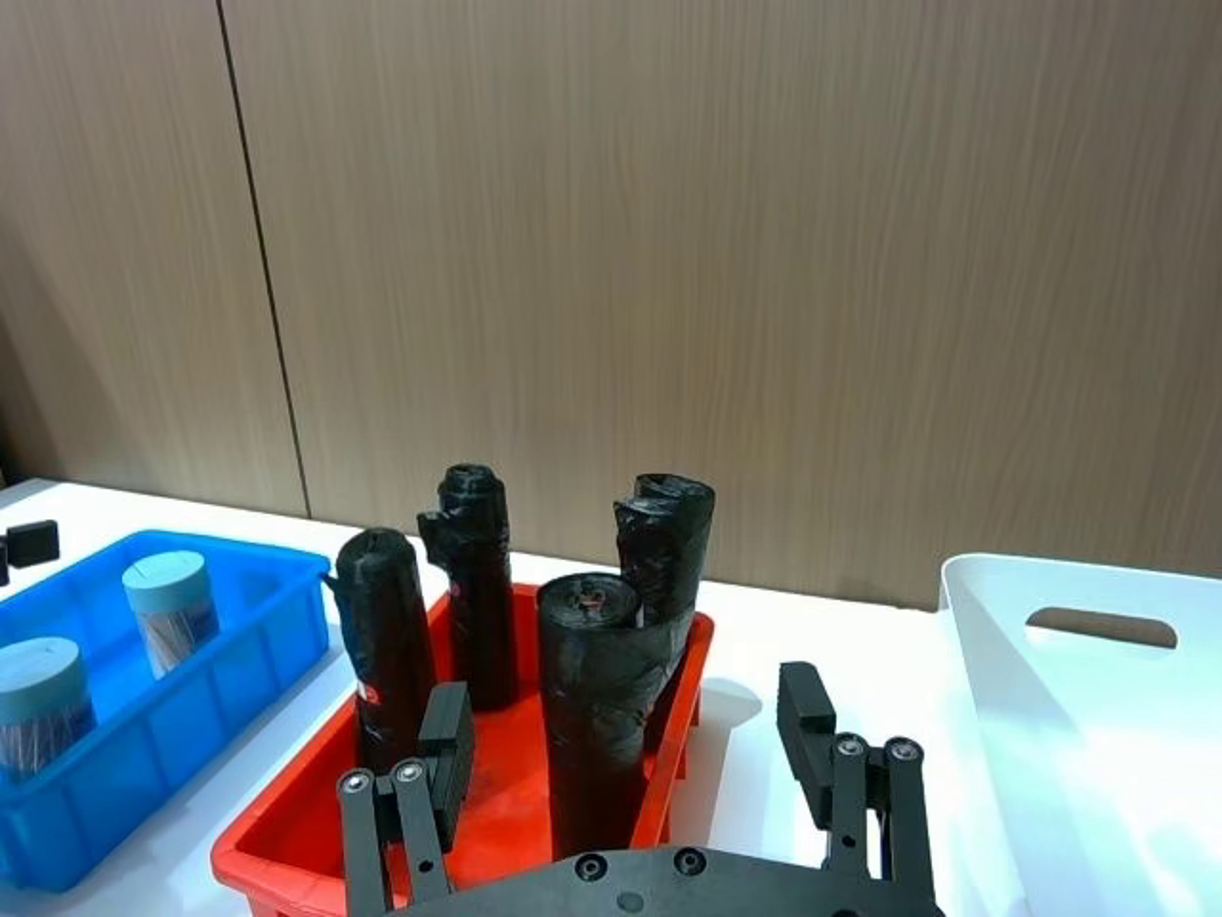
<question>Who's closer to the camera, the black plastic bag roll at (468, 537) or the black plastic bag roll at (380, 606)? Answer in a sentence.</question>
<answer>In the comparison between the black plastic bag roll at (468, 537) and the black plastic bag roll at (380, 606), the closer to the camera is the black plastic bag roll at (380, 606).</answer>
